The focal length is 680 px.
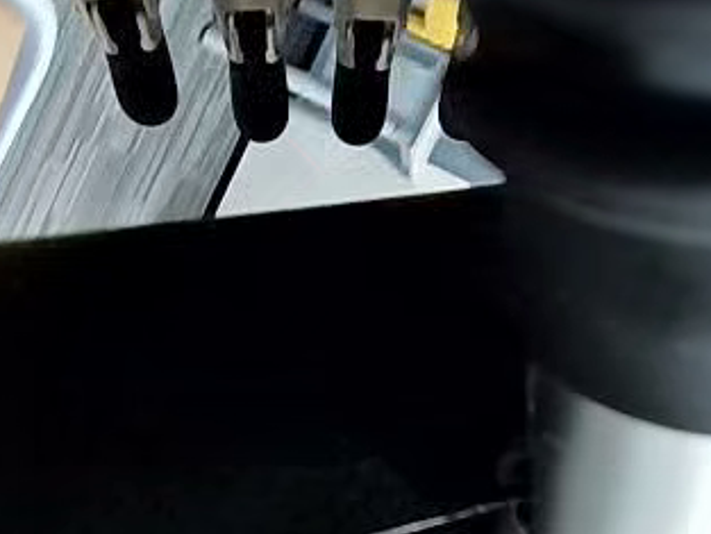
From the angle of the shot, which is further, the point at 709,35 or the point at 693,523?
the point at 693,523

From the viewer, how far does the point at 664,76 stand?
64mm

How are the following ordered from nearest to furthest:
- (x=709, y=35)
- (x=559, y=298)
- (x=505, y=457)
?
(x=709, y=35) → (x=559, y=298) → (x=505, y=457)

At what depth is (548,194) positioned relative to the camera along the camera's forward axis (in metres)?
0.074

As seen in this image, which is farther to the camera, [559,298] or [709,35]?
[559,298]

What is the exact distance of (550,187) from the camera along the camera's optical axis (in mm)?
73

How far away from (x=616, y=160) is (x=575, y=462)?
4.6 centimetres

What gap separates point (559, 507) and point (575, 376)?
28 mm

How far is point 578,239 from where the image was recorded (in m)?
0.075

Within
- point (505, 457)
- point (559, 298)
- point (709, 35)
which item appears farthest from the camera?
point (505, 457)

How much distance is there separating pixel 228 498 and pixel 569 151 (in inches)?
3.62

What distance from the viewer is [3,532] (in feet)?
0.383

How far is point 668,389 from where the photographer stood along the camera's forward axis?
7.9cm

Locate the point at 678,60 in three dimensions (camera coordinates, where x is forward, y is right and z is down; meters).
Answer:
(0.062, 0.028, -0.018)

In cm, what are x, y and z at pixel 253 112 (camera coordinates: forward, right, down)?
(21.8, -3.2, -4.8)

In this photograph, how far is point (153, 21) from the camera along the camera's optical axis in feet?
0.555

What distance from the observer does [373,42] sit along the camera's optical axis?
0.622 feet

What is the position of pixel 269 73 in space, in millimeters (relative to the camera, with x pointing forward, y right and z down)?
(206, -26, -57)

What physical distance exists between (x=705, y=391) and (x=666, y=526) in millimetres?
25

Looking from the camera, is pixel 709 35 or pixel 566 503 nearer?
pixel 709 35

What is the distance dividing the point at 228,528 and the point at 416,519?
1.45 inches

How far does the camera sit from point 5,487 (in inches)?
4.73

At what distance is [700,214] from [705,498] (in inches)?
1.71
